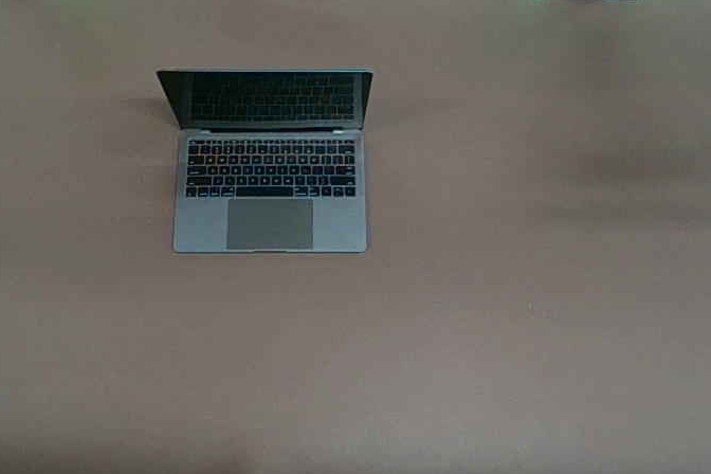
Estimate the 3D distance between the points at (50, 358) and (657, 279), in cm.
94.4
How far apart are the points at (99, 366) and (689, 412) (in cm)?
87.6
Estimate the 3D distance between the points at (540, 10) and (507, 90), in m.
0.178
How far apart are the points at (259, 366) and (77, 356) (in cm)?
27.5
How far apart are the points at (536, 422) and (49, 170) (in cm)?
85.9
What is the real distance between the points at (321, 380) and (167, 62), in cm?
60.5
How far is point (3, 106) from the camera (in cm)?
118.1
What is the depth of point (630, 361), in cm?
104.0
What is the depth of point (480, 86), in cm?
118.7
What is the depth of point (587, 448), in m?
0.997
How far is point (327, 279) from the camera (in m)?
1.081
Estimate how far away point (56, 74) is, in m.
1.193
